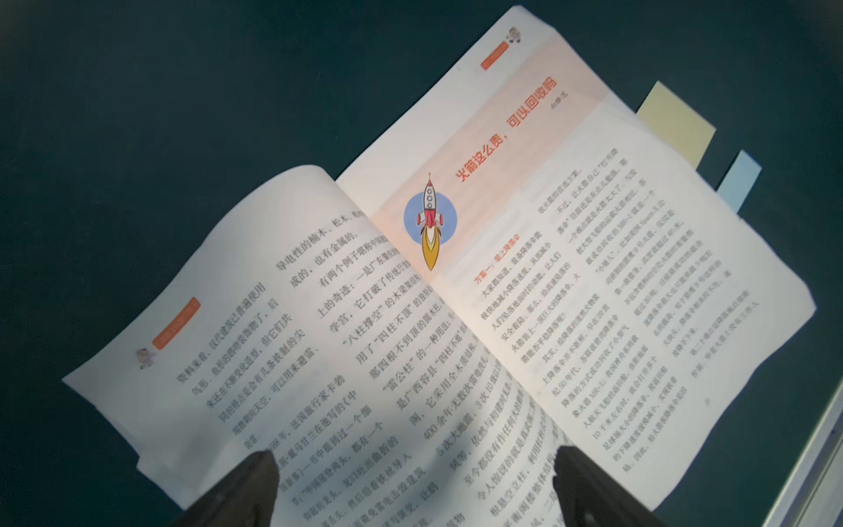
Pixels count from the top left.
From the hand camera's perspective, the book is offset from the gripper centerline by 0.1 cm up.
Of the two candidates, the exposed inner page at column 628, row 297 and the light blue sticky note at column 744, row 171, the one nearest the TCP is the exposed inner page.
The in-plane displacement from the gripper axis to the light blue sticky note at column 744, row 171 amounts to 21.6 cm right and 5.6 cm up.
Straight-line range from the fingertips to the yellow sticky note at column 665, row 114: 24.0 cm.
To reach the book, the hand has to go right.
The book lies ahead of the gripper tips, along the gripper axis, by 8.4 cm.
